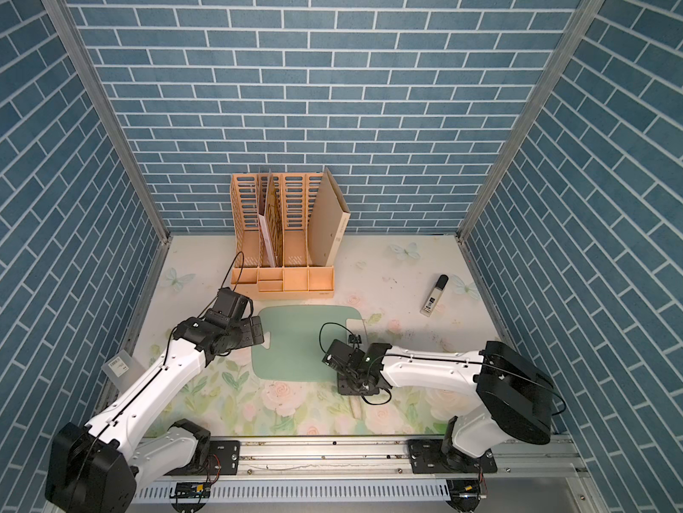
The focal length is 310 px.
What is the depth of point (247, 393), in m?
0.851
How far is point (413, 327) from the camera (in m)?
0.985
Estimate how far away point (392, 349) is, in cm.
61.1
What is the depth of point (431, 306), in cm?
99.4
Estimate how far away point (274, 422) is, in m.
0.806
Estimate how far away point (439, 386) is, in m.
0.532
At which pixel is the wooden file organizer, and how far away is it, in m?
(270, 229), 0.924 m
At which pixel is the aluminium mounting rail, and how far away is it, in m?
(368, 473), 0.742 m
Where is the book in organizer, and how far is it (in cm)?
(269, 223), 91.1 cm
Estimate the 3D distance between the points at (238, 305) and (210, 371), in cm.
35.5
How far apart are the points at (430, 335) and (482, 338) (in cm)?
15.7
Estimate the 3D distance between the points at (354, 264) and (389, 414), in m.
0.504
